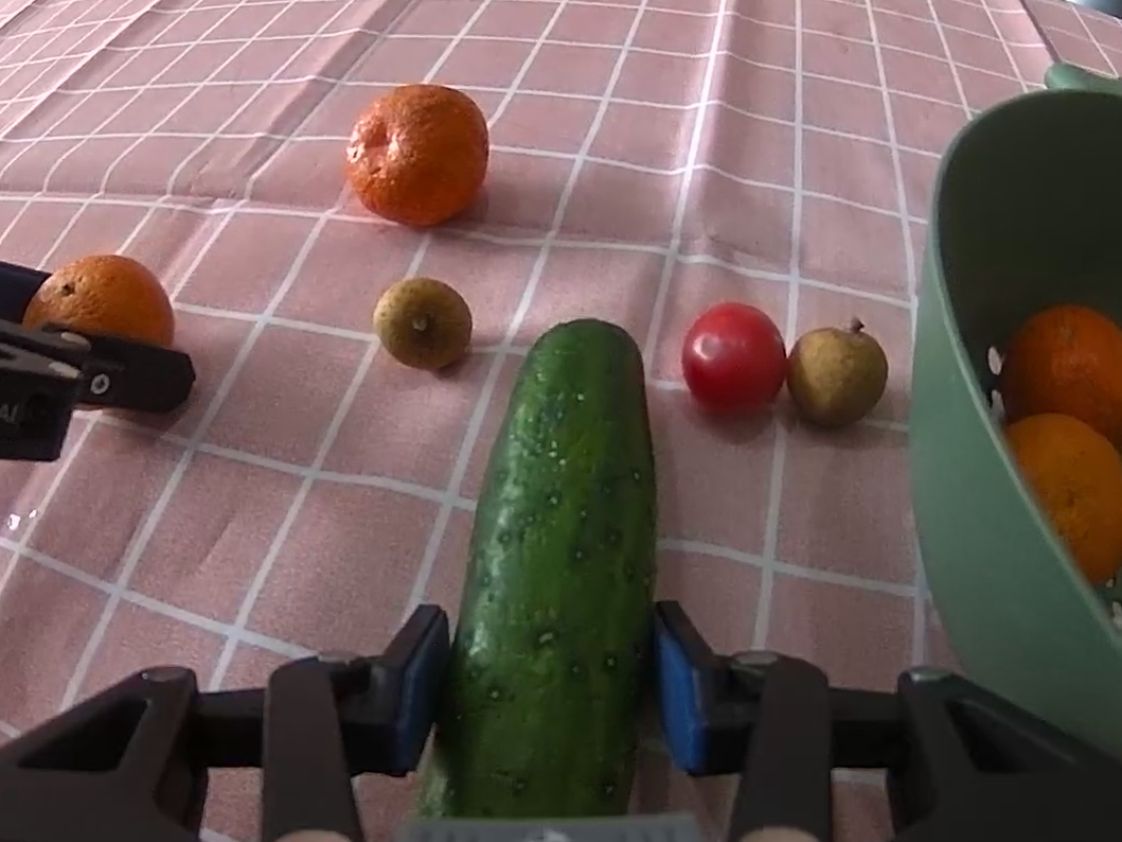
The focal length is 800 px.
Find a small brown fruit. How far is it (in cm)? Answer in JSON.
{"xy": [422, 319], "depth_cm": 20.3}
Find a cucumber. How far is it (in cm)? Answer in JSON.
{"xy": [557, 607], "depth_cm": 12.6}
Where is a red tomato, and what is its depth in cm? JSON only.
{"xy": [733, 348], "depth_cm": 19.1}
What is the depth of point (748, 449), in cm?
19.7
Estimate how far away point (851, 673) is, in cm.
16.2
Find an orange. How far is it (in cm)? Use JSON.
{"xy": [422, 142], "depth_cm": 22.6}
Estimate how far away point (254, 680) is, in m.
0.168
